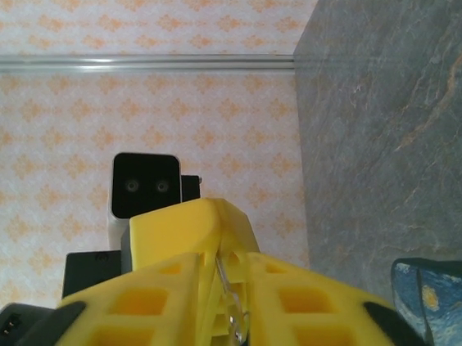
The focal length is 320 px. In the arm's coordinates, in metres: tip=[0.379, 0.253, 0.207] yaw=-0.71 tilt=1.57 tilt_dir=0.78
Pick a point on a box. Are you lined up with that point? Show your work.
Box: pixel (441, 297)
Spot straight below the gripper: right of the image
Gap right in the image: about -0.066 m
Gap up in the image: about 0.052 m
Image right, in the arm's axes = (cos(yaw), sin(yaw)) = (cos(-0.71), sin(-0.71)) = (0.758, -0.652)
Image up, in the arm's axes = (-sin(yaw), cos(yaw)) = (0.652, 0.758)
Move = gap right * image right + gap up * image up = -0.066 * (0.758, -0.652) + 0.052 * (0.652, 0.758) = (-0.016, 0.082) m
New position = tip + move = (0.379, 0.253) + (-0.016, 0.082) = (0.363, 0.335) m
Distance to move = sqrt((-0.016)^2 + 0.082^2) = 0.084 m
Lined up (within 0.02 m)? 0.084 >= 0.02, so no
